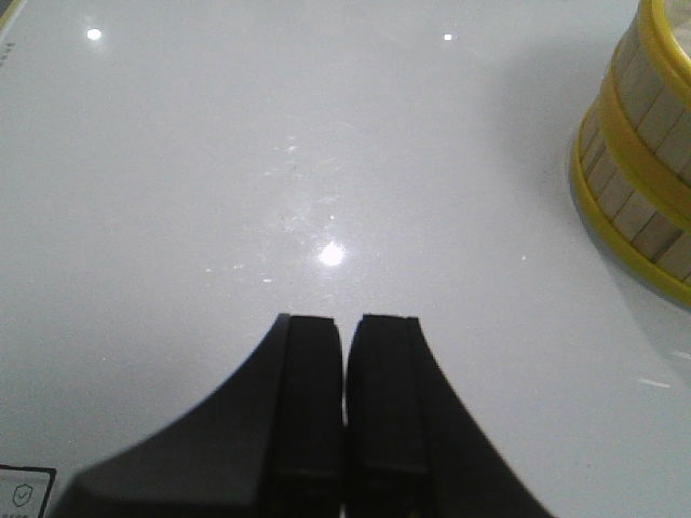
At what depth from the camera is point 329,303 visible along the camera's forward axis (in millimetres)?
327

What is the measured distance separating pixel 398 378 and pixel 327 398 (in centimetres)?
1.3

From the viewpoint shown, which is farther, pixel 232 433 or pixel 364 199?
pixel 364 199

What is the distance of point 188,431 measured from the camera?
0.071m

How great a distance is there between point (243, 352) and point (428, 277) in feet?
0.403

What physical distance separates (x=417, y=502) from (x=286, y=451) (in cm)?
1.8

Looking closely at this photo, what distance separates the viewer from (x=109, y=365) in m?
0.306

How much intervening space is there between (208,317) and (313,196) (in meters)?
0.110

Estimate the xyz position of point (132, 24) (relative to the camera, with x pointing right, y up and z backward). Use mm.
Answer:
(-192, 189, -479)

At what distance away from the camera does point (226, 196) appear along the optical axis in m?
0.372

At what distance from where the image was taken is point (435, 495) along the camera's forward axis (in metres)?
0.064

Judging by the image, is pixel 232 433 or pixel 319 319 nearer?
pixel 232 433

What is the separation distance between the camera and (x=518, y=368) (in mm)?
306

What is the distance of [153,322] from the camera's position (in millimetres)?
320

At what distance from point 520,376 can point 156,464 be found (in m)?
0.273

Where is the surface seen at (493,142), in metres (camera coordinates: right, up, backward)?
(0.112, 0.070, -0.402)

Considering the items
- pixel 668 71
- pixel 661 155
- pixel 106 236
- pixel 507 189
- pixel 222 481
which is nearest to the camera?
pixel 222 481

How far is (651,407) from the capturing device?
29.4 centimetres

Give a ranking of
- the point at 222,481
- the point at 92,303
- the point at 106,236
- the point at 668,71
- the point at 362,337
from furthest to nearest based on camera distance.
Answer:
1. the point at 106,236
2. the point at 92,303
3. the point at 668,71
4. the point at 362,337
5. the point at 222,481

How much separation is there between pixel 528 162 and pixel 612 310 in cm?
12.2

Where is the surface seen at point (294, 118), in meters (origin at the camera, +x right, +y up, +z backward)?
(-0.041, 0.092, -0.414)

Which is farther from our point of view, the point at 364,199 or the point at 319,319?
the point at 364,199

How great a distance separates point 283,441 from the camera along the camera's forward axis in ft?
0.241
